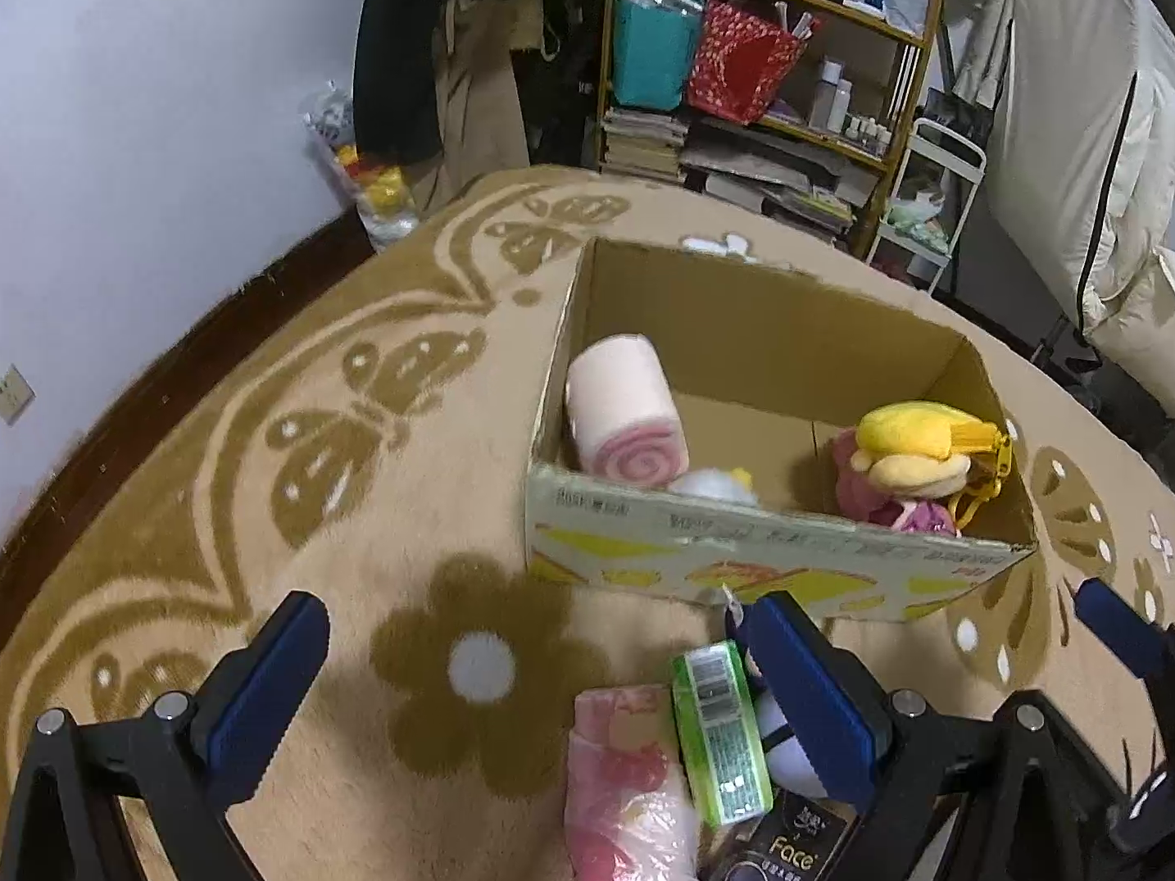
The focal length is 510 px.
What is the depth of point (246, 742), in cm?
6.4
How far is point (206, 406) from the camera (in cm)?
32.9
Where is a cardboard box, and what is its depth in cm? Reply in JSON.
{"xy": [776, 361], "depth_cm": 28.0}
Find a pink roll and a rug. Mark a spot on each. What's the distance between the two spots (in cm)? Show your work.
Pink roll: pixel (621, 409), depth ≈ 22.0 cm
Rug: pixel (352, 468), depth ≈ 30.1 cm
Difference across the image ≈ 15.5 cm
Depth difference = 30.1 − 22.0 = 8.1 cm
Total distance = √(difference across the image² + depth difference²) = √(15.5² + 8.1²) = 17.5 cm
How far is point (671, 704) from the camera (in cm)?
20.1
